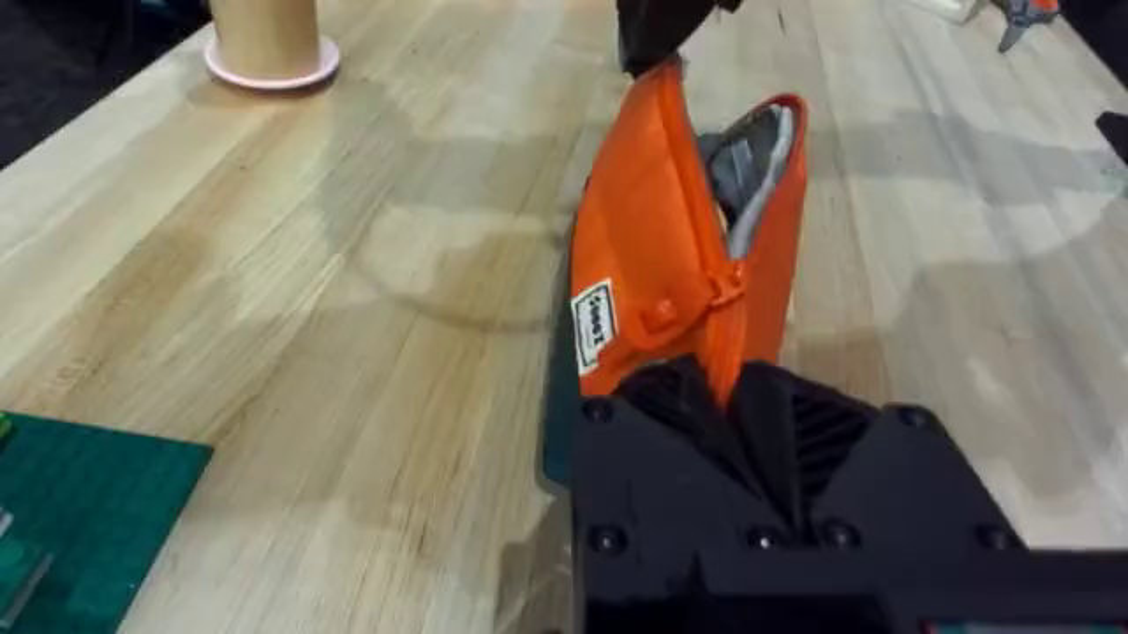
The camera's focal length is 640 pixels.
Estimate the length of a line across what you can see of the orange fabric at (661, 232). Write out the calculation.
Actual size ≈ 8.0 cm
Edge pixels: (577, 221), (795, 251)
Size in pixels = sqrt((795 - 577)^2 + (251 - 221)^2) = 220 px
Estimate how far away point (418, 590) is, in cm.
21.6
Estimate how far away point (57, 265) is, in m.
0.283
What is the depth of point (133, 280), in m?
0.285
